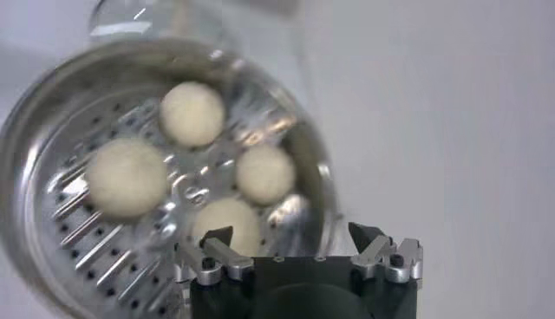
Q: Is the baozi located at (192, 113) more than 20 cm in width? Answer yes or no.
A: no
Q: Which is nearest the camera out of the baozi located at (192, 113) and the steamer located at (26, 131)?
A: The steamer is closer to the camera.
